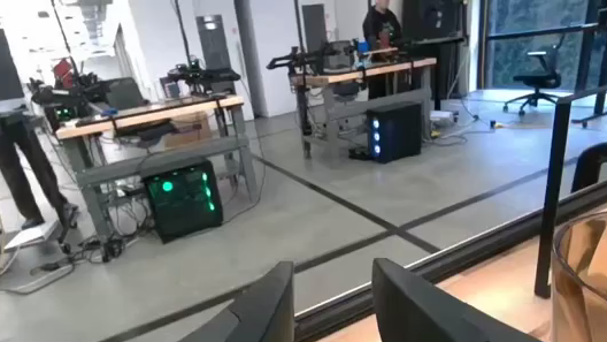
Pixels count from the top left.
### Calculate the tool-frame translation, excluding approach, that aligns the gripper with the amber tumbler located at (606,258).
right 14.7 cm, down 3.1 cm

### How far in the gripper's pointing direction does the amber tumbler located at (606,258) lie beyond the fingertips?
approx. 7.2 cm

